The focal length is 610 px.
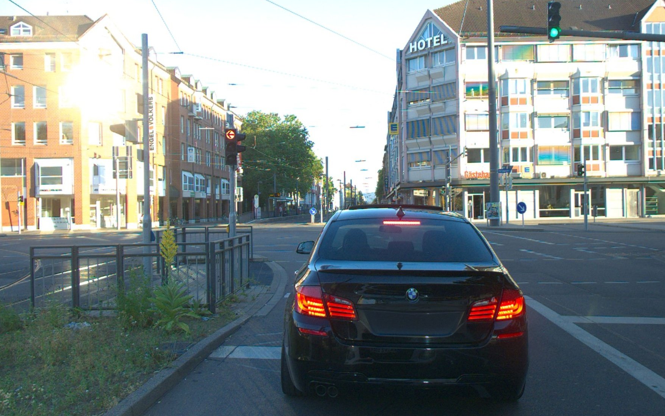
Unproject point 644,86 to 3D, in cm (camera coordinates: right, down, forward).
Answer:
(2926, -1090, 5662)

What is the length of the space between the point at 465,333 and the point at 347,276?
0.84 meters

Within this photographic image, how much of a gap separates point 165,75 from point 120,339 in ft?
222

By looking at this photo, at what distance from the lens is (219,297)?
8482 millimetres

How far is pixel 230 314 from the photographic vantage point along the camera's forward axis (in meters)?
8.18

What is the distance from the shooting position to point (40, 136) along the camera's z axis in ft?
211

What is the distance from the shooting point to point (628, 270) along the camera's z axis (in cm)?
1384

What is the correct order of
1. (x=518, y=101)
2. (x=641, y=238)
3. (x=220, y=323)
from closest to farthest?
(x=220, y=323), (x=641, y=238), (x=518, y=101)

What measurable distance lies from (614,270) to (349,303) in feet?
38.9

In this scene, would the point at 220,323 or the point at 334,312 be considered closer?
the point at 334,312

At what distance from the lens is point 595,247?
20.6m

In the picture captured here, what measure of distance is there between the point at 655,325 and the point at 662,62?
5979cm

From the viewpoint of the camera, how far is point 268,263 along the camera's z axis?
1564cm

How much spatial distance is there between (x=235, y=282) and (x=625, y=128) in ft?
185

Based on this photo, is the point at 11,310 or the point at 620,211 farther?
the point at 620,211

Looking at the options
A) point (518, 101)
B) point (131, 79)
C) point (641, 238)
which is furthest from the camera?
point (131, 79)

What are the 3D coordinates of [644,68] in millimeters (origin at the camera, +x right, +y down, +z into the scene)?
(29262, -12488, 56607)

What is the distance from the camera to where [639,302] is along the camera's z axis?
9495 mm

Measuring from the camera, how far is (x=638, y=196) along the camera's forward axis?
57.2 metres

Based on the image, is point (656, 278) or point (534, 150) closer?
point (656, 278)

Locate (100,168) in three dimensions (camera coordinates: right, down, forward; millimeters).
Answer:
(-22021, -3543, 58506)

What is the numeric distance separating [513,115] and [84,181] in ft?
134

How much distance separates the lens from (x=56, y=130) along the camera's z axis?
57833mm
